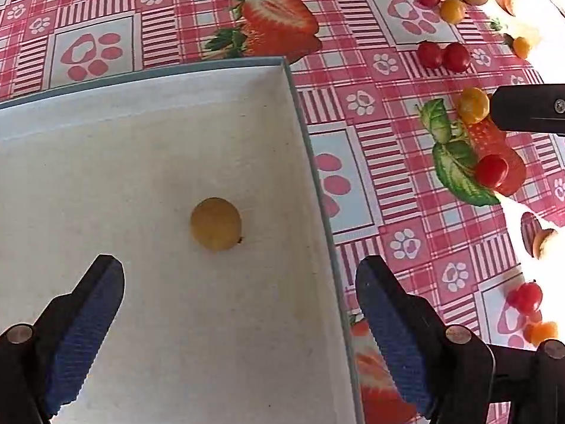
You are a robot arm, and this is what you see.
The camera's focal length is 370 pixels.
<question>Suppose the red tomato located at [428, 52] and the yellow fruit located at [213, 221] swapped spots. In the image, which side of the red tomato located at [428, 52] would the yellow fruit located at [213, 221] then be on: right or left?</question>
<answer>right</answer>
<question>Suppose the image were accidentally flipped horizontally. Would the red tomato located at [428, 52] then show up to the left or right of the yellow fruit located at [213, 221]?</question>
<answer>left</answer>
